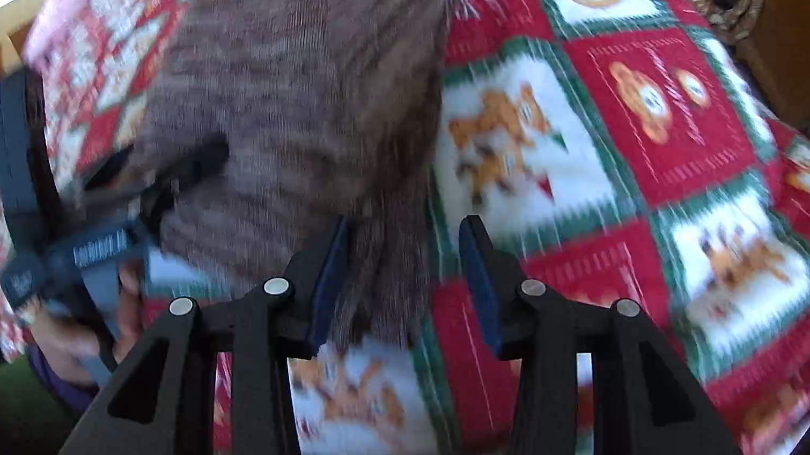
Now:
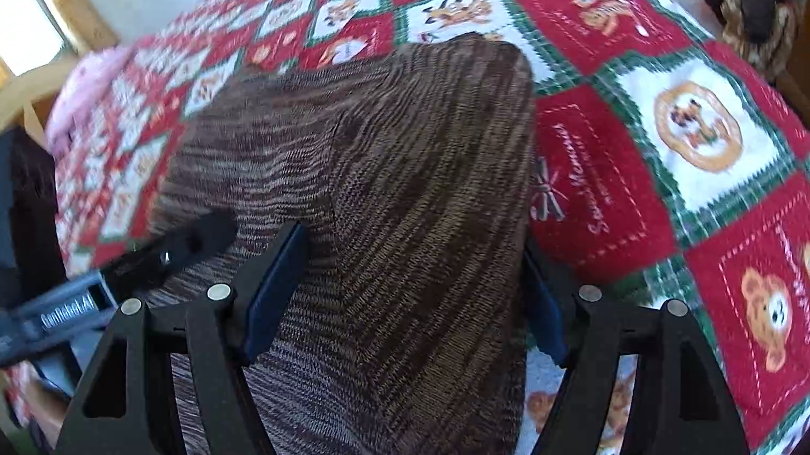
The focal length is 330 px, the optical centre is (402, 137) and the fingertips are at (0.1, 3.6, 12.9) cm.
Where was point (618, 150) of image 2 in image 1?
out of view
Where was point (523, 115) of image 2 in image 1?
out of view
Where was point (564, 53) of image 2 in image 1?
out of view
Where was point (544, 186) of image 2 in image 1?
[464, 2]
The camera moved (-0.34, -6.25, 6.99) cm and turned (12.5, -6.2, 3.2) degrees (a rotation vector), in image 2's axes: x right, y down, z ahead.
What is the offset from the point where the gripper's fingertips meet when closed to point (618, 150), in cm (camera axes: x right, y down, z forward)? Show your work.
Same point in image 1: out of view, so can't triangulate
Estimated depth ≈ 11.3 cm
Right of the camera ≈ 8.8 cm
Down from the camera ≈ 0.5 cm
Offset = (right, down, depth) − fingertips = (8.8, 0.5, 11.3) − (0.1, 3.6, 12.9) = (8.7, -3.1, -1.6) cm
Would closing now pinch that exact spot? no
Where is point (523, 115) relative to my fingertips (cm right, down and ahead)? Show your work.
Same point in image 1: out of view, so can't triangulate
Estimated depth ≈ 12.5 cm
Right of the camera ≈ 4.8 cm
Down from the camera ≈ -0.9 cm
Offset = (right, down, depth) − fingertips = (4.8, -0.9, 12.5) − (0.1, 3.6, 12.9) = (4.7, -4.5, -0.4) cm
Would closing now pinch that exact spot? no
